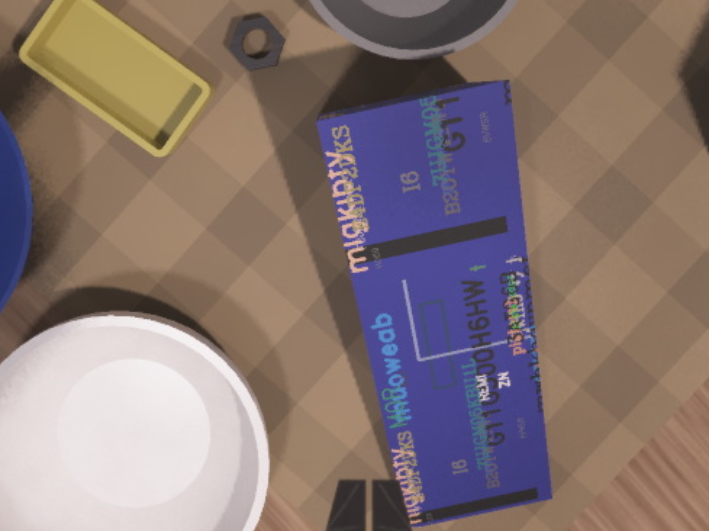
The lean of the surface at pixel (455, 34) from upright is 18°.
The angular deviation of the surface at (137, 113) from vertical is 89°.
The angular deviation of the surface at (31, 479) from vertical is 50°.
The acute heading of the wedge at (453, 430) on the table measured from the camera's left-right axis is 78°.
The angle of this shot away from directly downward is 10°.
